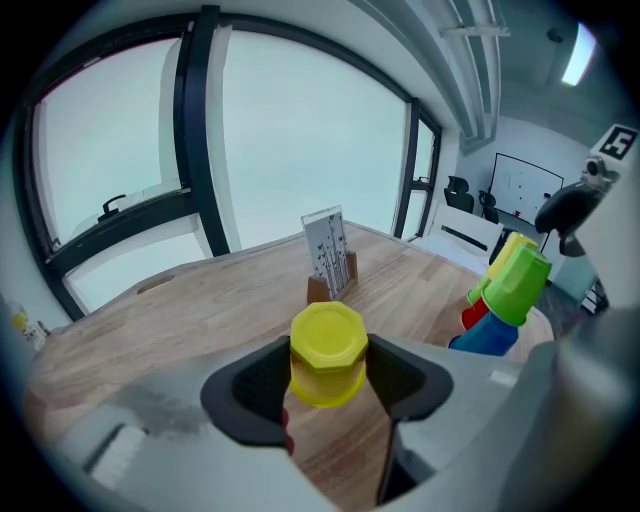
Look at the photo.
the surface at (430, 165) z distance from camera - 1.567m
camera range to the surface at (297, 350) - 0.092m
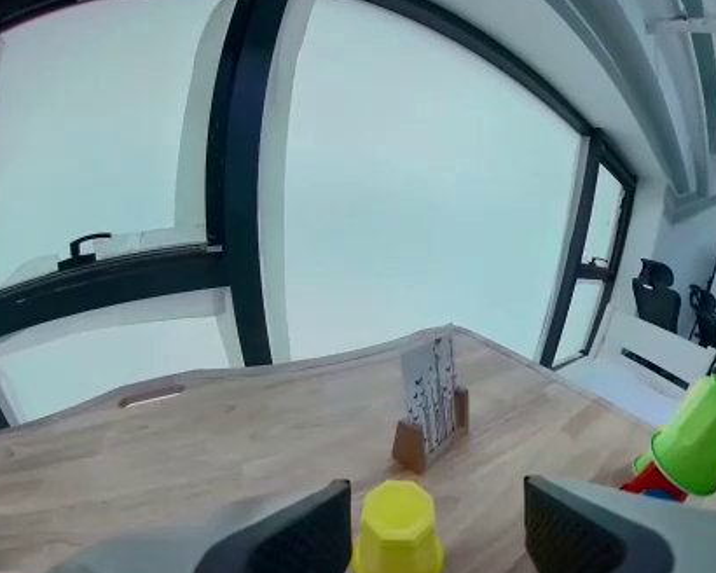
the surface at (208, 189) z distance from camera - 0.620m
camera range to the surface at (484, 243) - 1.063m
